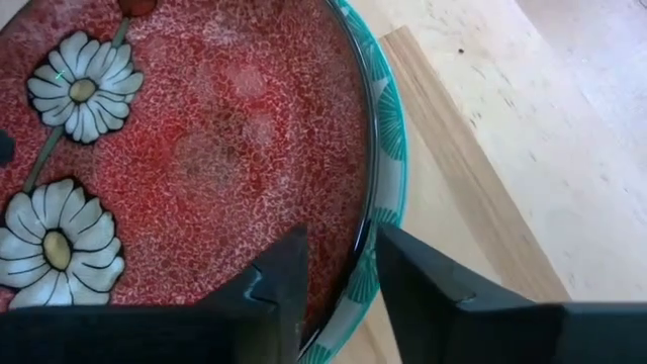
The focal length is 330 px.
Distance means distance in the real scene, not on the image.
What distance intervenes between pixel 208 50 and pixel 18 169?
0.351ft

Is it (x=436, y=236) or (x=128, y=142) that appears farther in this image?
(x=128, y=142)

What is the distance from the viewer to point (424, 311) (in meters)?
0.070

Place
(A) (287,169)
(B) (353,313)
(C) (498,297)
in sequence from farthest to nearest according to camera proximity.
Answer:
(A) (287,169) > (B) (353,313) > (C) (498,297)

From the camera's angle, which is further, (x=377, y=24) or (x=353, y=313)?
(x=377, y=24)

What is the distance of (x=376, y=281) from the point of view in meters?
0.109

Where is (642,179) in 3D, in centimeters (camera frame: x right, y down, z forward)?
(11.4, 0.0, 11.6)

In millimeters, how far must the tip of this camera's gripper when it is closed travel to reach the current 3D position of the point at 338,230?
11

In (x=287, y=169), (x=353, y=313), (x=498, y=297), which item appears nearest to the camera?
(x=498, y=297)

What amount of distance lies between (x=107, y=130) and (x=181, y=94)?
0.040 m

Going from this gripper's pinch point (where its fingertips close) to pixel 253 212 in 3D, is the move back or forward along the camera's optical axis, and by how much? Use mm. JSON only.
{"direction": "forward", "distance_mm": 23}

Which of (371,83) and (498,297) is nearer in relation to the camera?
(498,297)

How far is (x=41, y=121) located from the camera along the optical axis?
157 mm

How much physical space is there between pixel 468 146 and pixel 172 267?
0.425ft

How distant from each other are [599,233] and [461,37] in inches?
3.64

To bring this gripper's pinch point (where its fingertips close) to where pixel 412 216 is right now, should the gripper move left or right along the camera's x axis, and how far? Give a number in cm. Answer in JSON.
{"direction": "right", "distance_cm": 2.6}

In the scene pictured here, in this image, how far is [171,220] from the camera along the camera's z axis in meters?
0.138

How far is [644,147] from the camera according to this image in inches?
4.62

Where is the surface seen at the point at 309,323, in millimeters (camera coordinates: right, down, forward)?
(-4, 48, 110)

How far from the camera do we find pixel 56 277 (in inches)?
5.51

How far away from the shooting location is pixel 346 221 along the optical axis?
0.118 meters

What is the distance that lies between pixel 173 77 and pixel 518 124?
5.91 inches

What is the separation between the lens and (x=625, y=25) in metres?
0.126

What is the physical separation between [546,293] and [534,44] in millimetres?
97

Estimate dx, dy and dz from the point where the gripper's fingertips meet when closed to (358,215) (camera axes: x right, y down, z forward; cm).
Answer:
(0.2, -0.6, 0.8)

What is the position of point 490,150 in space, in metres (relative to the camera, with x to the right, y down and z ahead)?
(0.067, -0.012, 0.129)

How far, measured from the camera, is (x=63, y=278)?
0.457 ft
